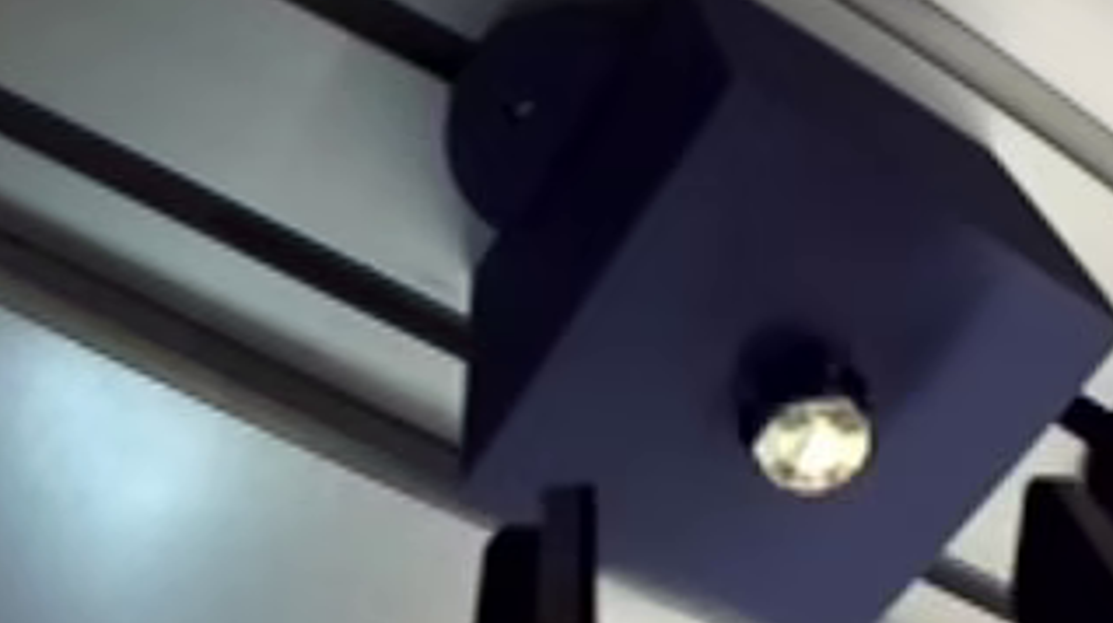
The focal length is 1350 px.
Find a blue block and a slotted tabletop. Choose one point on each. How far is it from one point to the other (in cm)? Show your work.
Blue block: pixel (712, 246), depth ~ 18.2 cm
Slotted tabletop: pixel (82, 526), depth ~ 27.4 cm
Offset across the image ~ 13.3 cm
Depth offset = 27.4 - 18.2 = 9.2 cm
Total distance = sqrt(offset across the image**2 + depth offset**2) = sqrt(13.3**2 + 9.2**2) = 16.2 cm
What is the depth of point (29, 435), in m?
0.261
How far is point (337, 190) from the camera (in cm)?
25.0
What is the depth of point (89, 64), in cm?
23.3
